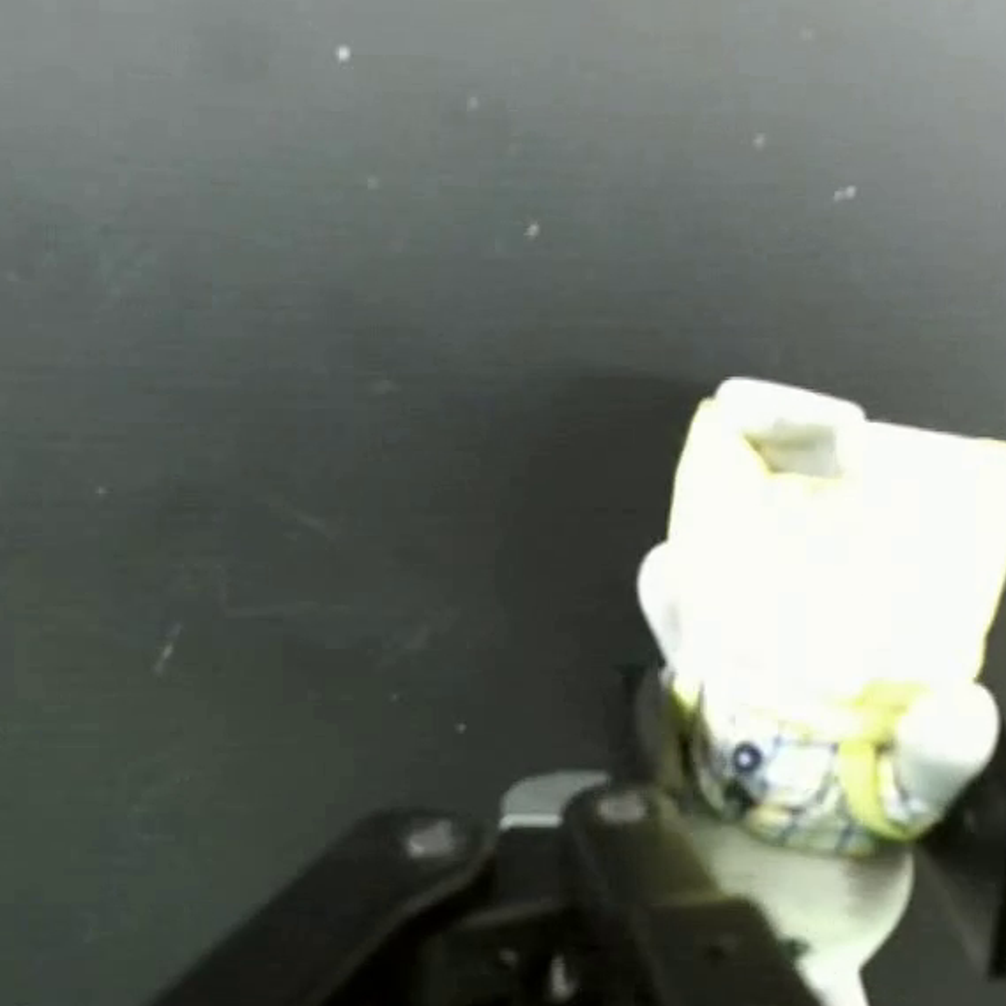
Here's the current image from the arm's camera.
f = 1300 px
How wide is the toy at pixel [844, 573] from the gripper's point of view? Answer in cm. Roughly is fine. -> My estimate is 4 centimetres.
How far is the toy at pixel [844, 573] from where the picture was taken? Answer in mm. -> The camera is 147 millimetres from the toy at pixel [844, 573].
